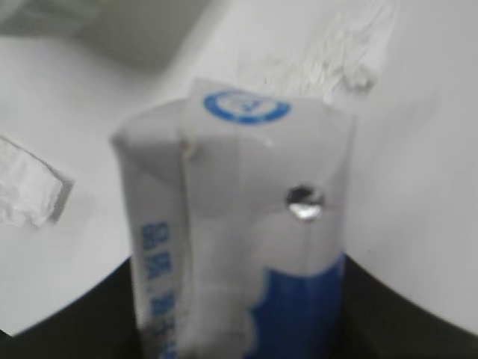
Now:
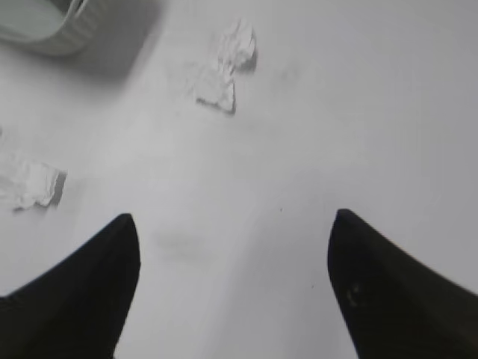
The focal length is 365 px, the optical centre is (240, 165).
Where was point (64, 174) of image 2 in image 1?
[70, 183]
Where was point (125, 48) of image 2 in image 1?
[184, 16]
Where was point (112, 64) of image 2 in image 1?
[160, 37]
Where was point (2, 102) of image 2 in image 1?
out of view
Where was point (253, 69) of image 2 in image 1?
[368, 86]
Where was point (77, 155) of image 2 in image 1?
[92, 160]
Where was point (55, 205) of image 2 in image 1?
[55, 219]
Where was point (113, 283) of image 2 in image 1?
on the gripper
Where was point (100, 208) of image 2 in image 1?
[113, 236]
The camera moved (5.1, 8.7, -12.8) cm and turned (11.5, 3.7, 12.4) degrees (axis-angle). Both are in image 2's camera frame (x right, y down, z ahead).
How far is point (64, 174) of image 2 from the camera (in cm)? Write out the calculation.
Same point in image 1: (70, 183)
Lens distortion: small
Corrected for the turn = (70, 183) rotated by (-11.5, -3.7, -12.4) degrees = (49, 302)
Parallax in y = 302 - 174 = 128 px
Pixels from centre = 302 - 165 = 137 px
Depth = (focal length * move down - pixels from centre * move ahead) / parallax = (365 * 8.7 - 137 * (-12.8)) / 128 = (3175.5 - (-1753.6)) / 128 = 4929.1 / 128 = 38.5 cm
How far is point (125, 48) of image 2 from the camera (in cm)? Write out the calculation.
Same point in image 1: (184, 16)
Lens distortion: small
Corrected for the turn = (184, 16) rotated by (-11.5, -3.7, -12.4) degrees = (142, 111)
Parallax in y = 111 - 48 = 63 px
Pixels from centre = 111 - 165 = -54 px
Depth = (focal length * move down - pixels from centre * move ahead) / parallax = (365 * 8.7 - (-54) * (-12.8)) / 63 = (3175.5 - 691.2) / 63 = 2484.3 / 63 = 39.4 cm
